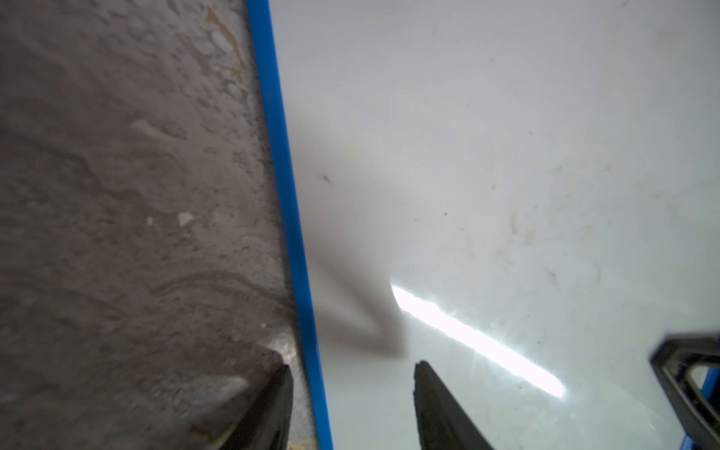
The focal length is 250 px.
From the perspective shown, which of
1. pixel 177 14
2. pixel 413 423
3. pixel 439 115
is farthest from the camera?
pixel 413 423

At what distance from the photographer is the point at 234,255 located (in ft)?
0.256

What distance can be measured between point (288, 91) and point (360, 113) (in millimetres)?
23

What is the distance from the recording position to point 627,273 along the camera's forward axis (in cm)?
12.0

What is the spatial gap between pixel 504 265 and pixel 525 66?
0.228 ft

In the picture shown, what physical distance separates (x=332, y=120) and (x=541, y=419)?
0.167m

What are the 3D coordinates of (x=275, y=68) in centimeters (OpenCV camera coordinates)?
(-2.3, -4.4, 7.3)

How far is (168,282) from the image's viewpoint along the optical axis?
0.226 ft

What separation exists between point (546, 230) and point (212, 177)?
0.416 feet

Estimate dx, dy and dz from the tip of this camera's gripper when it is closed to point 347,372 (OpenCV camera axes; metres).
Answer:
(-0.003, 0.005, 0.011)

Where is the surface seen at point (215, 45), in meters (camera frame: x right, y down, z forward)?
(-0.037, -0.046, 0.067)

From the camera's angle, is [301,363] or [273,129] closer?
[273,129]

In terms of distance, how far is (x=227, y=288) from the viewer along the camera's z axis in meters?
0.078

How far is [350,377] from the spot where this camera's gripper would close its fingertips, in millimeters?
15

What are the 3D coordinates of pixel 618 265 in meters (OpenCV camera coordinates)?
(0.123, 0.015, 0.117)

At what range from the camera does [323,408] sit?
0.104 meters

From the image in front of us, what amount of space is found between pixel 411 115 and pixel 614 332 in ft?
0.487

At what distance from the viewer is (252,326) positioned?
8.5 centimetres

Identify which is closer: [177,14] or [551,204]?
[177,14]

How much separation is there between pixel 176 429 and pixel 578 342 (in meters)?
0.170

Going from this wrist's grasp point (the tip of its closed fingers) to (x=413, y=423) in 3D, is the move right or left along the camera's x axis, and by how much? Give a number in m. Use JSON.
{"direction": "right", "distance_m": 0.029}

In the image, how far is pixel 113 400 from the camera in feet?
0.213

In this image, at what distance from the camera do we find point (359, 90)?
79mm

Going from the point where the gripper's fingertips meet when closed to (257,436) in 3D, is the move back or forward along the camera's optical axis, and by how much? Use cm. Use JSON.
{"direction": "back", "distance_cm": 3.3}

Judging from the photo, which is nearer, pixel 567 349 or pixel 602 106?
pixel 602 106

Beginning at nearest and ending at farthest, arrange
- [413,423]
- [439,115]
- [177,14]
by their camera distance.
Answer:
1. [177,14]
2. [439,115]
3. [413,423]

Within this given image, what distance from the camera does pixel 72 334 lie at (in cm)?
5.9
